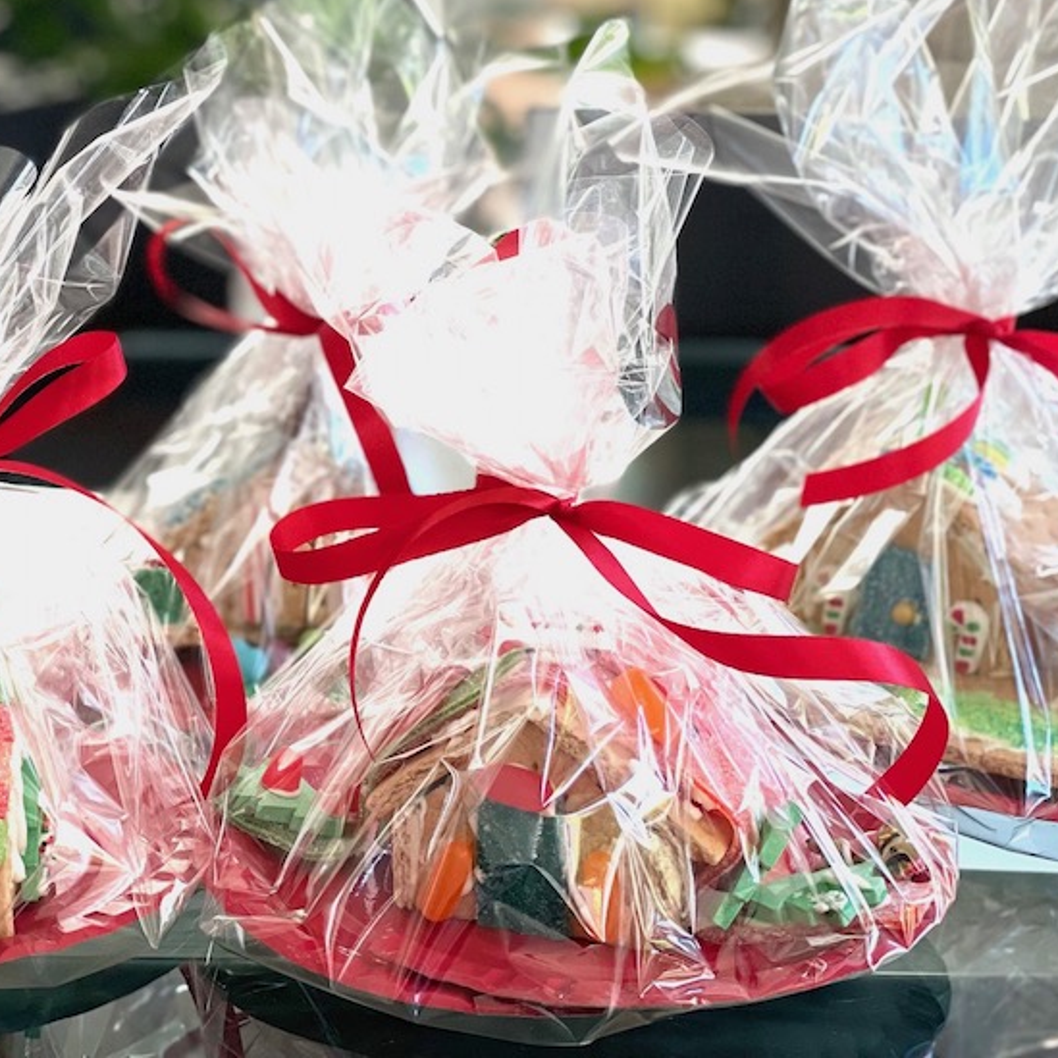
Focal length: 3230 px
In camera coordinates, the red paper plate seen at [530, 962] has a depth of 38.1 inches.
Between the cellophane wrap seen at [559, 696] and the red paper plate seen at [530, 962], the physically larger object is the cellophane wrap.
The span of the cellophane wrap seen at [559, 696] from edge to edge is 7.9 inches.
